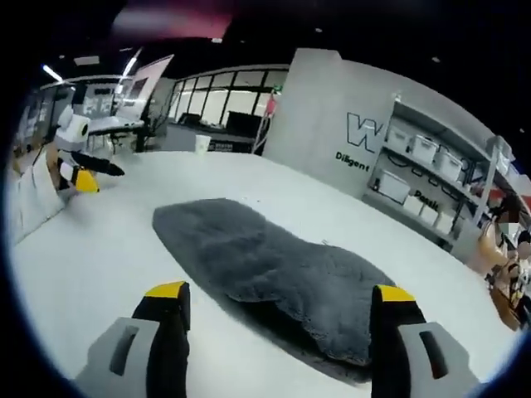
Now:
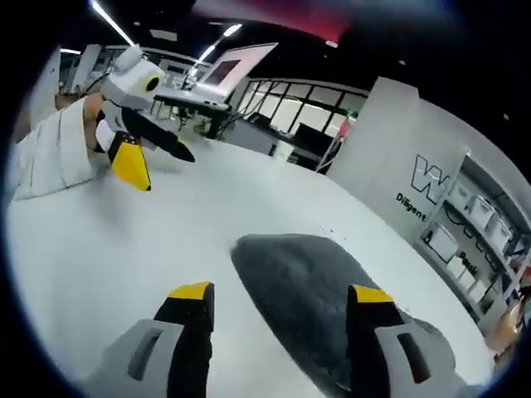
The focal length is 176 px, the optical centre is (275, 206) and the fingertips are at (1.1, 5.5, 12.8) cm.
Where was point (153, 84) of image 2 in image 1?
[85, 129]
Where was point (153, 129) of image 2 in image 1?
[92, 160]
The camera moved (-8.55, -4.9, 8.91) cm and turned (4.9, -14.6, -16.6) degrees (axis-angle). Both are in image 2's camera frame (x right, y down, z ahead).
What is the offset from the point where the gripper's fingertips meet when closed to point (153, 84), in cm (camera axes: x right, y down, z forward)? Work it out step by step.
Match in image 1: (85, 129)
Lens distortion: too large to triangulate
Estimated depth ~ 13.5 cm
Right of the camera ~ -14.8 cm
Down from the camera ~ -15.0 cm
Offset = (right, down, depth) - fingertips = (-14.8, -15.0, 13.5) - (1.1, 5.5, 12.8) = (-15.9, -20.5, 0.7) cm
Between the fingers? no
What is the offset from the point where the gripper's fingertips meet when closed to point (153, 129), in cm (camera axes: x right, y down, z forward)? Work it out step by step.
Match in image 1: (92, 160)
Lens distortion: too large to triangulate
Estimated depth ~ 19.6 cm
Right of the camera ~ -18.0 cm
Down from the camera ~ -11.5 cm
Offset = (right, down, depth) - fingertips = (-18.0, -11.5, 19.6) - (1.1, 5.5, 12.8) = (-19.1, -17.0, 6.8) cm
Between the fingers? no
